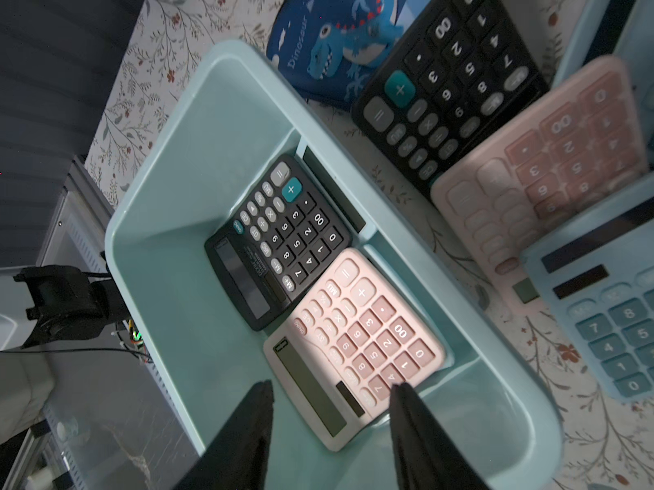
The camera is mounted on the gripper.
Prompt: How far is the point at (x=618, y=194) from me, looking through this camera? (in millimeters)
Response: 160mm

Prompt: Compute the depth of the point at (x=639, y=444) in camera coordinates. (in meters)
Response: 0.212m

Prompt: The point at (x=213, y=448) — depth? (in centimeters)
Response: 6.7cm

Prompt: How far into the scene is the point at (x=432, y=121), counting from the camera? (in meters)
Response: 0.211m

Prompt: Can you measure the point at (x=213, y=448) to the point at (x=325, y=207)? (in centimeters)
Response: 21.9cm

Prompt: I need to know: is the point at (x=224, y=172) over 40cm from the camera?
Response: No

